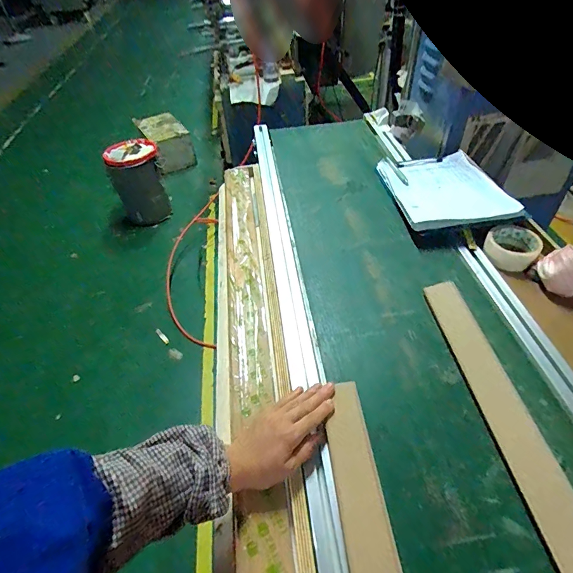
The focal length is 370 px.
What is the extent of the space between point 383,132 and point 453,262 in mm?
581

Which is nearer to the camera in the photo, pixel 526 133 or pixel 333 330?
pixel 333 330

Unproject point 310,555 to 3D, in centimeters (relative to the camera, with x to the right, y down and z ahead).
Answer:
(2.7, 29.4, 40.1)

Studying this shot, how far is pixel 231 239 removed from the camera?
2.693 ft

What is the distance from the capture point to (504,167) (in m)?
1.16

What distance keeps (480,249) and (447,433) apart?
399 mm

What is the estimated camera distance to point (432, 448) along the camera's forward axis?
468 mm

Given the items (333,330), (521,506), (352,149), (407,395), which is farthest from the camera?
(352,149)

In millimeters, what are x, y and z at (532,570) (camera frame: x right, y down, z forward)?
(248, 287, 370)

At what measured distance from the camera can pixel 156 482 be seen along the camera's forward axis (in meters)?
0.36

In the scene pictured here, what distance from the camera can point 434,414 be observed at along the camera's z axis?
497mm

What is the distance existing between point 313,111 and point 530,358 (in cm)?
239.7

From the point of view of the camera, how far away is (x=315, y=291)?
66.6 centimetres

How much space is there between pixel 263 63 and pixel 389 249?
6.067 feet

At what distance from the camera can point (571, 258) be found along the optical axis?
61.3cm

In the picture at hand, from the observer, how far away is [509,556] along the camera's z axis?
0.38 meters

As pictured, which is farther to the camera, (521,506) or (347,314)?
(347,314)

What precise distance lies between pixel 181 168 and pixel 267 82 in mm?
926

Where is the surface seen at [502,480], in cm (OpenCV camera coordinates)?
(25.4, 22.7, 43.0)

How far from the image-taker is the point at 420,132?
1.04 metres

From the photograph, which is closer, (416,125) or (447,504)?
(447,504)

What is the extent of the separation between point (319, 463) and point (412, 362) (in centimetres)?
20.6

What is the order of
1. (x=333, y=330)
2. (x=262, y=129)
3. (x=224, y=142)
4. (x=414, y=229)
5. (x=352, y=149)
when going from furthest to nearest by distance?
(x=224, y=142)
(x=262, y=129)
(x=352, y=149)
(x=414, y=229)
(x=333, y=330)
